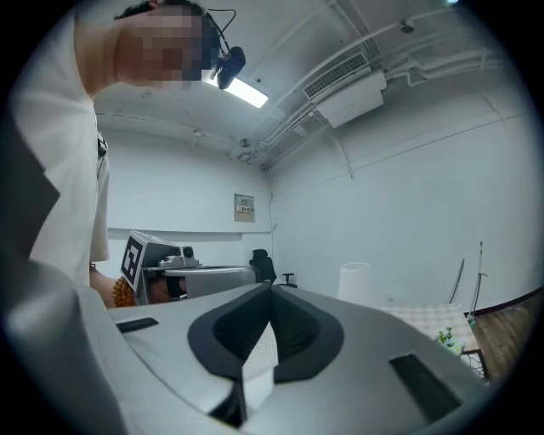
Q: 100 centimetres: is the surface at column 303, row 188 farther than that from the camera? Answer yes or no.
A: Yes.
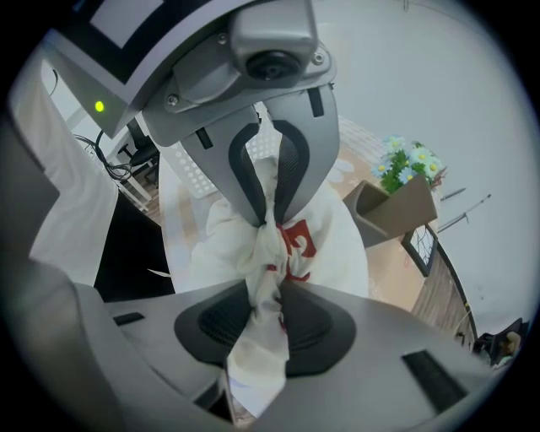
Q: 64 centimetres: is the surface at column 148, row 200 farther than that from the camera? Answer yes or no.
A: Yes.
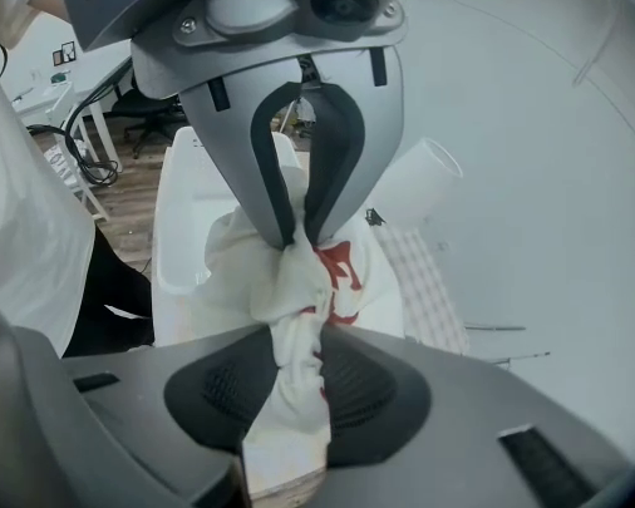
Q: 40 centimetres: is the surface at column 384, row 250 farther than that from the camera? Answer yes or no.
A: Yes.
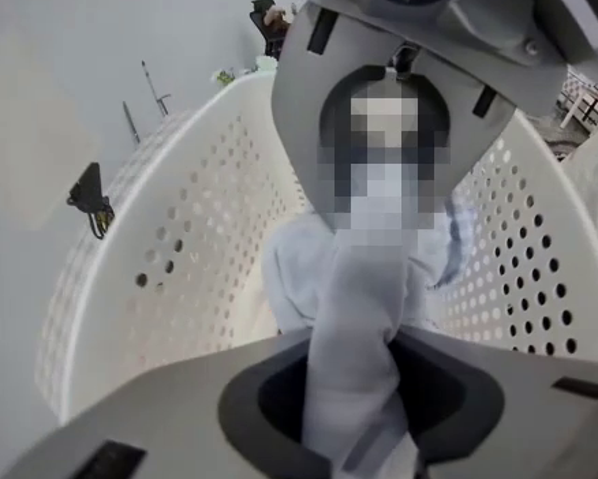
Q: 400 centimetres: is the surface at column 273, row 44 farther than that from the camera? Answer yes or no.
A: No.
